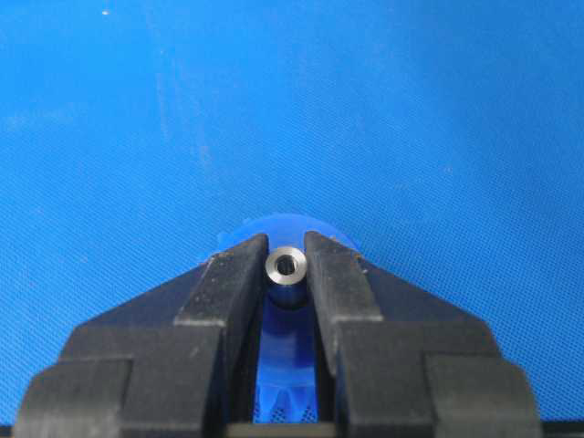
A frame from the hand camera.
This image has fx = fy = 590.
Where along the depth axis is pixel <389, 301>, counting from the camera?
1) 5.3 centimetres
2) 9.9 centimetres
2
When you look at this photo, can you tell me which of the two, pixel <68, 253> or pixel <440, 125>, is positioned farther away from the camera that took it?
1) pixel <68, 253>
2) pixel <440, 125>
2
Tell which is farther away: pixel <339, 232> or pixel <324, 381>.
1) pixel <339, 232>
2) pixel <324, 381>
1
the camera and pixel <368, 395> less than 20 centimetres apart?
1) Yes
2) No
1
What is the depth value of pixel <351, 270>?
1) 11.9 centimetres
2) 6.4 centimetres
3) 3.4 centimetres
1
